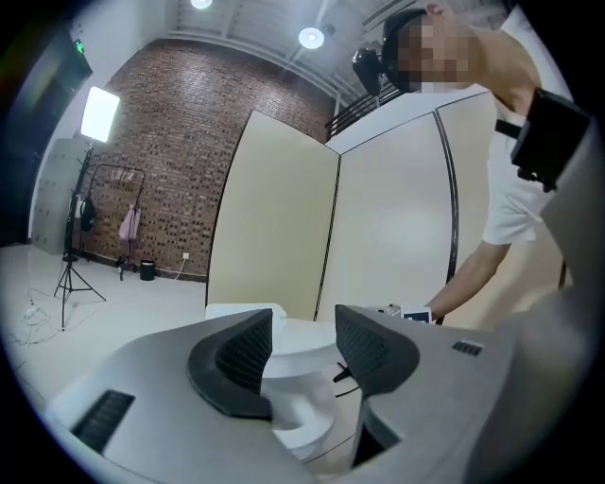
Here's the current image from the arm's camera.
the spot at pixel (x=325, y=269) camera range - 120 centimetres.
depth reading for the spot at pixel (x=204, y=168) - 189 centimetres.
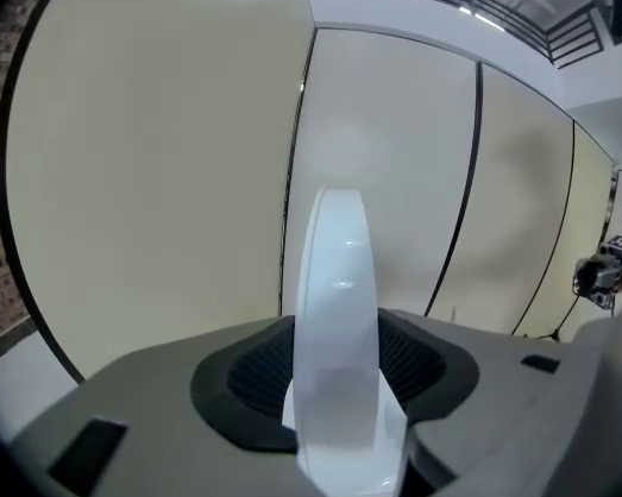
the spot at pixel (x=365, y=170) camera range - 74 centimetres.
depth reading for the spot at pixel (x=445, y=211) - 72 centimetres.
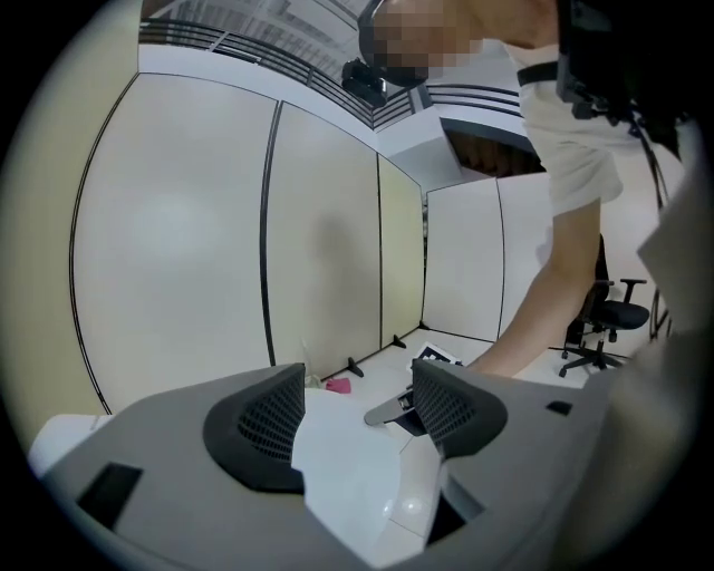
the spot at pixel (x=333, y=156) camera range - 99 centimetres.
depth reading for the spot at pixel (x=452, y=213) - 181 centimetres.
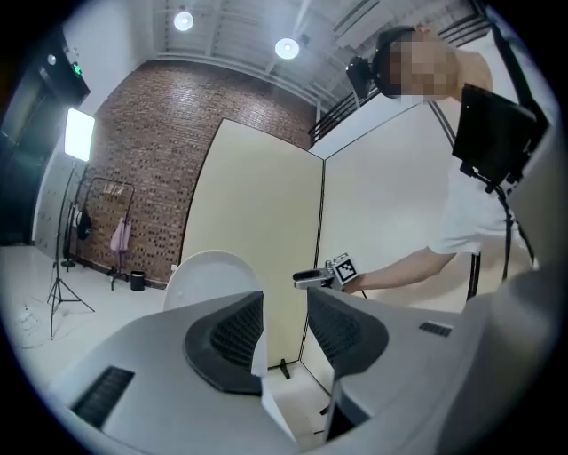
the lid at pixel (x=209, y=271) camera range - 42 centimetres.
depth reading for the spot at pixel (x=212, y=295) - 42 centimetres.
